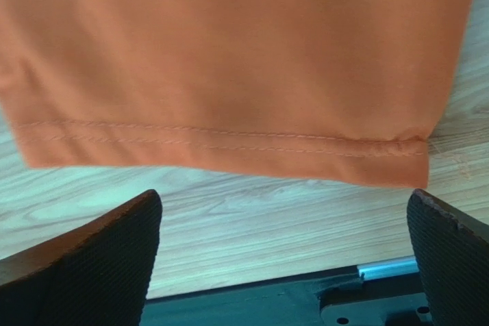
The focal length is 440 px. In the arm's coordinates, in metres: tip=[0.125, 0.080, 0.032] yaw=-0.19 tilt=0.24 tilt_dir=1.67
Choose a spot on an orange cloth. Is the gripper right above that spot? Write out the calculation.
Orange cloth: at (220, 33)
Spot straight below the gripper: (292, 149)
Error right in the image ≈ -0.023 m
Error up in the image ≈ 0.046 m
Image right, in the arm's axes = (cos(yaw), sin(yaw)) = (cos(-0.19), sin(-0.19)) = (0.982, -0.189)
Image up, in the arm's axes = (-sin(yaw), cos(yaw)) = (0.189, 0.982)
Move = error right * image right + error up * image up = -0.023 * (0.982, -0.189) + 0.046 * (0.189, 0.982) = (-0.014, 0.050) m
Target = tip + move = (0.125, 0.080) + (-0.014, 0.050) = (0.111, 0.130) m
Distance to move = sqrt((-0.014)^2 + 0.050^2) = 0.052 m
Lined up (within 0.02 m)? 0.052 >= 0.02, so no
